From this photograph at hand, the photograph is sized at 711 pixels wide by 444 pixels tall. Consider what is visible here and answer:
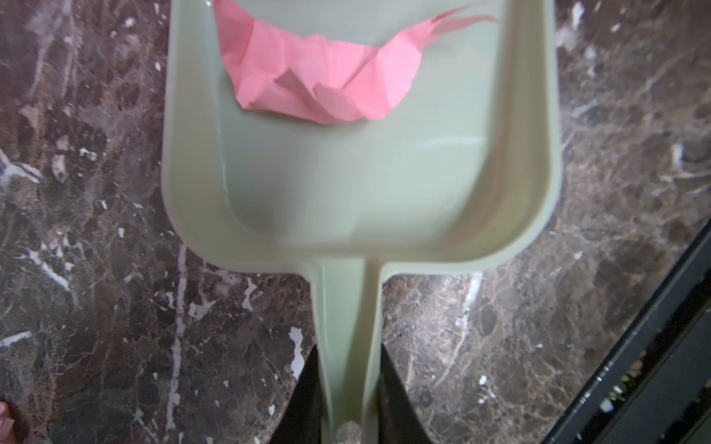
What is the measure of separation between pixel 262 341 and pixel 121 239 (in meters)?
0.113

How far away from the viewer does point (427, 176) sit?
10.7 centimetres

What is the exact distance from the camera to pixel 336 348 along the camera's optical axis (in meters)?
0.075

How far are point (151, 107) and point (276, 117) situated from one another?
3.73 inches

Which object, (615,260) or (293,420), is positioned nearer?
(293,420)

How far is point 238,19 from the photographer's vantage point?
11.0cm

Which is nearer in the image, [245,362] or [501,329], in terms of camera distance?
[501,329]

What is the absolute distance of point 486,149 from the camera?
102mm

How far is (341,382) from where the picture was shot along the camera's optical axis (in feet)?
0.242

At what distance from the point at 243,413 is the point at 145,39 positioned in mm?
225

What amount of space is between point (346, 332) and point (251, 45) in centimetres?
11.5

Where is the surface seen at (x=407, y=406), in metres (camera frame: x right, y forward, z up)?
(0.016, 0.066, -0.048)

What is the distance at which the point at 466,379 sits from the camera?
13.7 cm

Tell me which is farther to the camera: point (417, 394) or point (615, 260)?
point (417, 394)

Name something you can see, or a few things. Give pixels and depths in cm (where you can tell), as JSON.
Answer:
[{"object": "crumpled pink paper scrap", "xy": [319, 76]}, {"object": "pale green dustpan", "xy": [347, 184], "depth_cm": 11.0}]

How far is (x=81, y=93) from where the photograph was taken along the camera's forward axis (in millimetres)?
157

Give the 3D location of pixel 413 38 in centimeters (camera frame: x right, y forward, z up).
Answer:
(2.7, 10.4, 6.9)

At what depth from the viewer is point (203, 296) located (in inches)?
6.25
